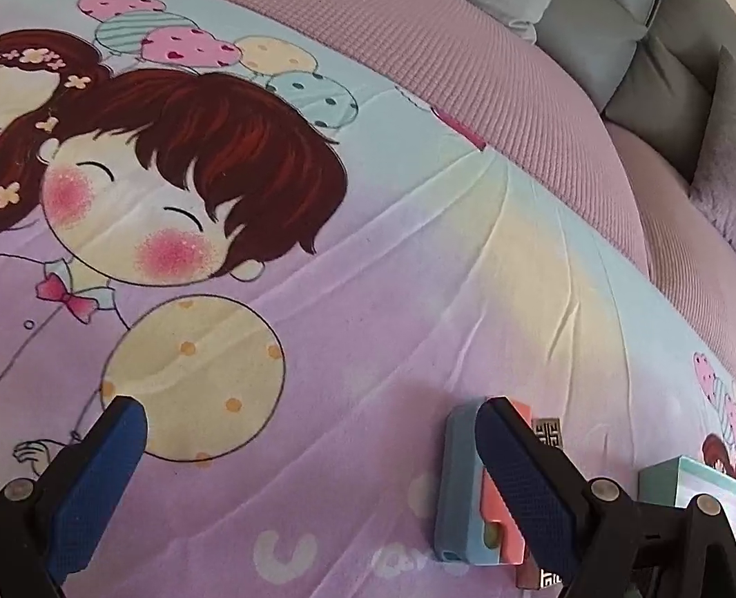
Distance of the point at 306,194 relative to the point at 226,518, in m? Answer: 0.143 metres or so.
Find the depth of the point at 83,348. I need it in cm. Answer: Around 12.2 centimetres.
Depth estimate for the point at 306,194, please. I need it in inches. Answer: Looks like 7.6 inches.
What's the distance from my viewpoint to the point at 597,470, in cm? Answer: 19.9 centimetres, roughly.
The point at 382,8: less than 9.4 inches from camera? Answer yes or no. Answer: no
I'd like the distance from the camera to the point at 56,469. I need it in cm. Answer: About 6.6 centimetres.
